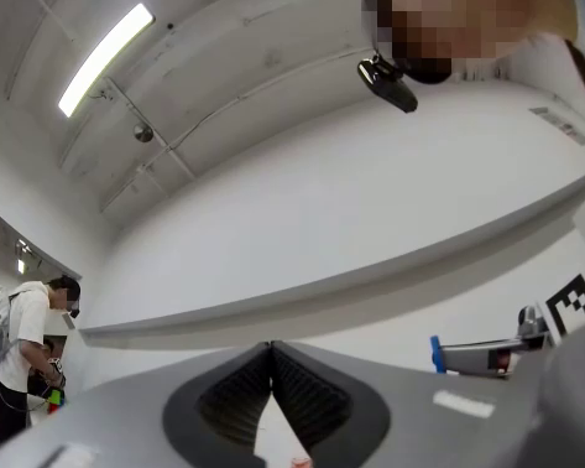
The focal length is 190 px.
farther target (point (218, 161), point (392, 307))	Point (218, 161).
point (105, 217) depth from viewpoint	1.88 m.
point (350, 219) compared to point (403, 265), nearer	Point (403, 265).
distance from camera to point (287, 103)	1.48 m.
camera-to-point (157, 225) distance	1.49 m.
